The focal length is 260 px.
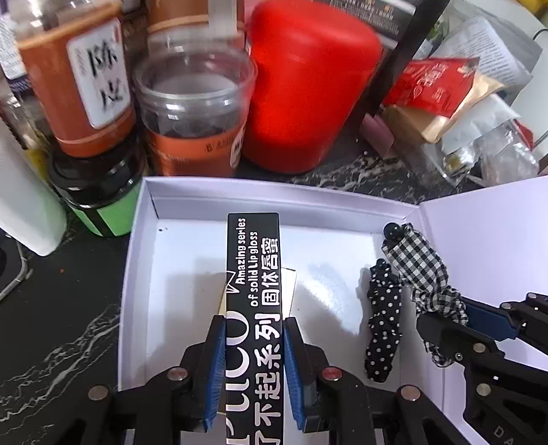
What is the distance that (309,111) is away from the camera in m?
0.187

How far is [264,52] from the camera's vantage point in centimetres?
15.4

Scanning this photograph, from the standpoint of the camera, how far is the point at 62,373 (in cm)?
13.1

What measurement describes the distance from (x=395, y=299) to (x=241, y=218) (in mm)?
150

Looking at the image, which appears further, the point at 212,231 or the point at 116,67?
the point at 212,231

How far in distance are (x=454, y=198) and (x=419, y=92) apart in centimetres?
13.4

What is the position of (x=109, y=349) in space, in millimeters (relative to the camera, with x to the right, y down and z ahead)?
(-124, 93, 153)

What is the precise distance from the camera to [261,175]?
0.252 meters

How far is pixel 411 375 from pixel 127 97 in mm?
294

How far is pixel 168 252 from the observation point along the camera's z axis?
0.636 ft

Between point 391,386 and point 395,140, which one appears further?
point 395,140

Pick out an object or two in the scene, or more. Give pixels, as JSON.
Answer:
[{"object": "polka-dot hair tie", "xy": [381, 321]}, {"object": "white cylinder", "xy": [4, 188]}]

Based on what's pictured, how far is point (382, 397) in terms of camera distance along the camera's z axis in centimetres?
6.4

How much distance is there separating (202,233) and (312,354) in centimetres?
14.6

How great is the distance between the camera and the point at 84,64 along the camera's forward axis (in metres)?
0.085

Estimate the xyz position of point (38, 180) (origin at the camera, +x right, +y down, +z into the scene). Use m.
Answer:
(-0.179, -0.040, 0.141)

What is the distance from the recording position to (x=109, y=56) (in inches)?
3.72

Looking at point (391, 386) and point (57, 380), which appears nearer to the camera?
point (57, 380)
